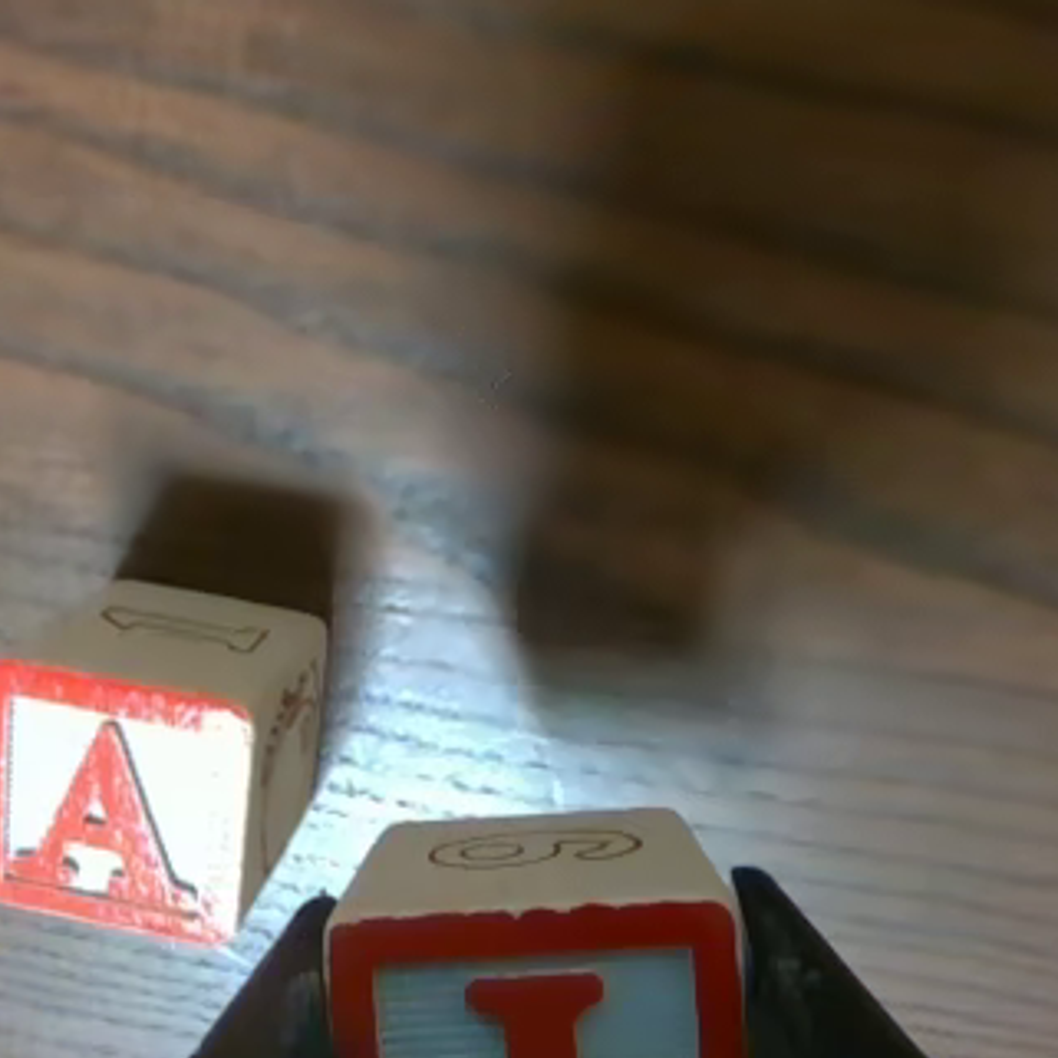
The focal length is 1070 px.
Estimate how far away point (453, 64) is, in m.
0.117
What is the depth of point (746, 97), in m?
0.115
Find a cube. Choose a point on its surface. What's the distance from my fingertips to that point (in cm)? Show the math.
Where the fingertips would meet: at (505, 981), depth ≈ 9.5 cm
Cube: at (146, 713), depth ≈ 10.8 cm
Ahead = object depth − fingertip depth = 10.8 − 9.5 = 1.3 cm
Right of the fingertips ≈ -3.6 cm
Down from the fingertips ≈ -2.2 cm
Total distance = √(ahead² + right² + down²) = √(1.3² + (-3.6)² + (-2.2)²) = 4.4 cm
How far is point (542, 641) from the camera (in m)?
0.134
